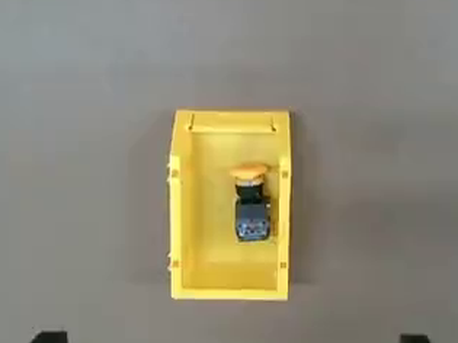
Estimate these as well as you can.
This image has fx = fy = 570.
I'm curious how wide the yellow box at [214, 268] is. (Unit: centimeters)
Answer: 11.3 cm
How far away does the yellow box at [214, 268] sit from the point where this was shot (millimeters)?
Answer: 605 mm
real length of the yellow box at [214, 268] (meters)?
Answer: 0.183 m
